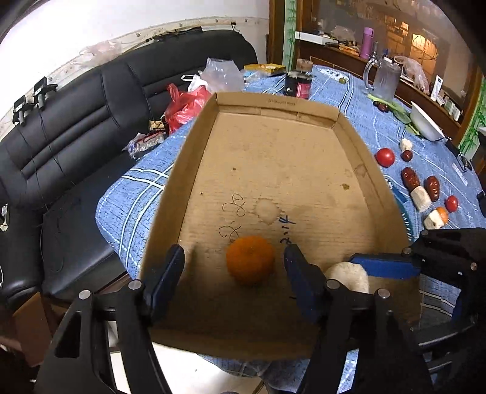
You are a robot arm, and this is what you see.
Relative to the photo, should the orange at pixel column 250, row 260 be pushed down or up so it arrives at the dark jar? Up.
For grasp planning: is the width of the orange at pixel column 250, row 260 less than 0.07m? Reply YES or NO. YES.
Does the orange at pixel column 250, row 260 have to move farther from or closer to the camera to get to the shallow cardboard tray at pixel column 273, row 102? Farther.
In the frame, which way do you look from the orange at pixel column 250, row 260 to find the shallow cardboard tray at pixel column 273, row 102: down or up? Up.
